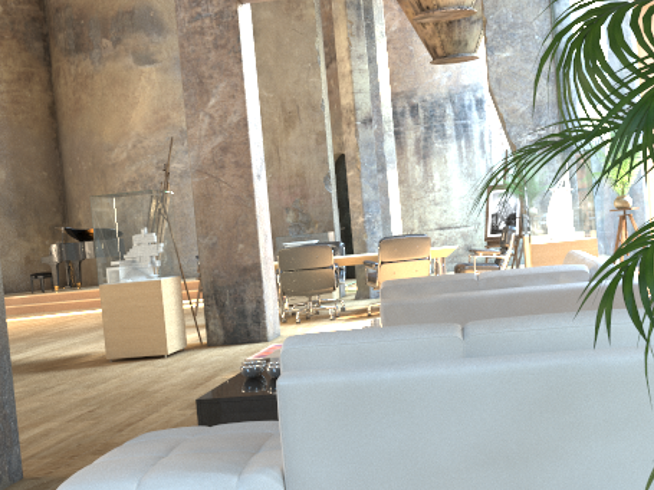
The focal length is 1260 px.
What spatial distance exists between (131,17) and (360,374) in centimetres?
2358

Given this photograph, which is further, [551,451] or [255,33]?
[255,33]

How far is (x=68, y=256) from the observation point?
2472 centimetres

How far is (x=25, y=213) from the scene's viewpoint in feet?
89.9

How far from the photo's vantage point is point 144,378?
982cm

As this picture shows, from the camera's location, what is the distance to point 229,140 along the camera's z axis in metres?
12.3

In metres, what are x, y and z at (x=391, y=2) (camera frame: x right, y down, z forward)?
(1.26, -4.79, 25.48)

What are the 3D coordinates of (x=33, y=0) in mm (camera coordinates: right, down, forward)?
(-6501, -5404, 27953)

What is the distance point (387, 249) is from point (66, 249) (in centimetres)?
1204

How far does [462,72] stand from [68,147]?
28.2 ft

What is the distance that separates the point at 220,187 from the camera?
40.4 ft

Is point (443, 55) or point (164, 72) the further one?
point (164, 72)

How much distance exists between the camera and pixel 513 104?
1830 centimetres

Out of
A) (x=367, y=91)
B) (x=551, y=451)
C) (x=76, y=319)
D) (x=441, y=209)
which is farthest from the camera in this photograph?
(x=441, y=209)

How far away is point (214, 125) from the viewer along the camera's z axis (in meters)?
12.3

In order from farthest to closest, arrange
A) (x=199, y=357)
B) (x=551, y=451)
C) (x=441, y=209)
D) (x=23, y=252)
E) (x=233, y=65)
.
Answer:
(x=23, y=252), (x=441, y=209), (x=233, y=65), (x=199, y=357), (x=551, y=451)

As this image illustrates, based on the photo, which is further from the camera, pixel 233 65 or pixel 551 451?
pixel 233 65

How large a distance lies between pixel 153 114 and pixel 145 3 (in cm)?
226

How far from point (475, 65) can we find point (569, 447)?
74.2ft

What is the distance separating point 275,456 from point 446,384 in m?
0.59

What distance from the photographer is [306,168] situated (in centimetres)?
1921

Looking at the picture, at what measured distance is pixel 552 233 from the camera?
28.9m

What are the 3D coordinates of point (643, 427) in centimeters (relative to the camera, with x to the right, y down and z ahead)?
(83, 48, 336)
